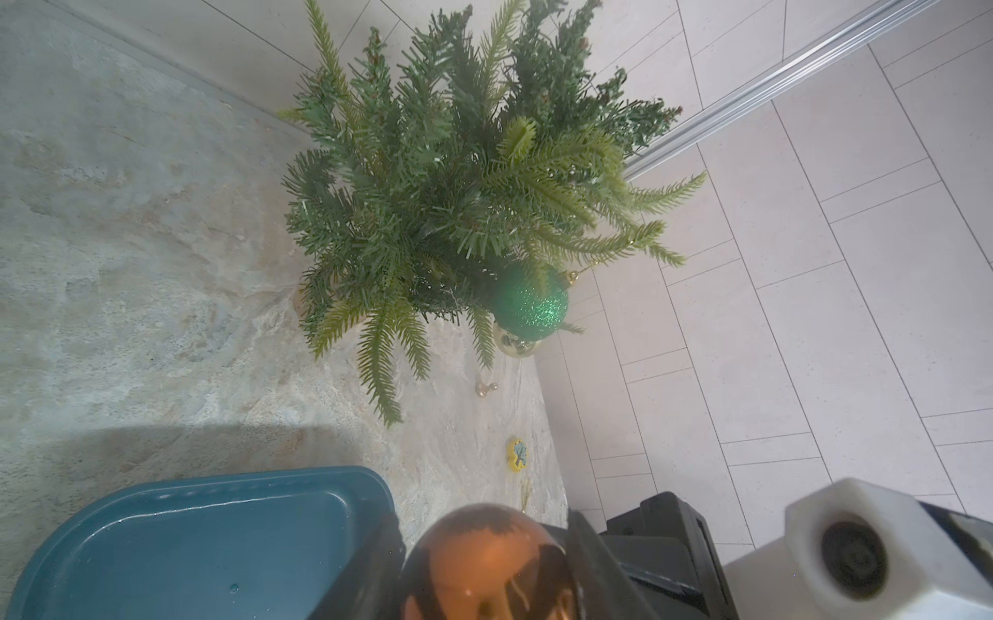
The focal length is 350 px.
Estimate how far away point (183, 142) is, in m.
0.364
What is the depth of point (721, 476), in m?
0.633
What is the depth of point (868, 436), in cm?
52.6
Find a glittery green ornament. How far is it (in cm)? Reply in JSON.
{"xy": [529, 313], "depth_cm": 24.3}
